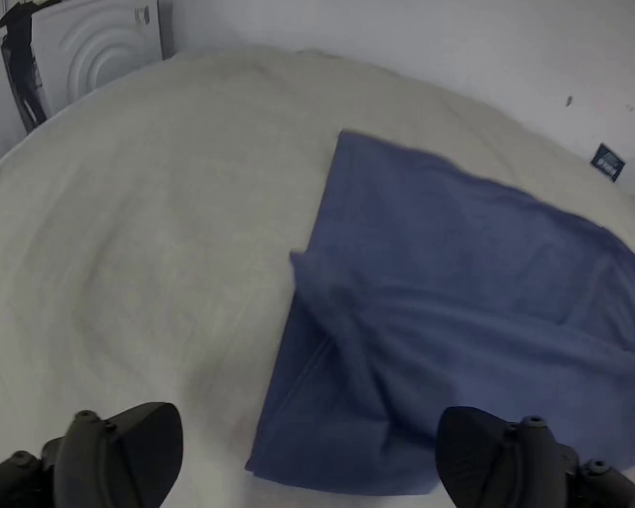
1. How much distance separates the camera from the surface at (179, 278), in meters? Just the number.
0.178
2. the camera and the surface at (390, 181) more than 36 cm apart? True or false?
false
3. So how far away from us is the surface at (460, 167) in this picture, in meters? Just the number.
0.327
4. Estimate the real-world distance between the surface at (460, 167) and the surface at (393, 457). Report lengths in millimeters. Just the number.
344
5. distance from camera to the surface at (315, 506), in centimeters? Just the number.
10.0
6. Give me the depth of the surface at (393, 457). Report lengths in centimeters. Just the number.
11.8
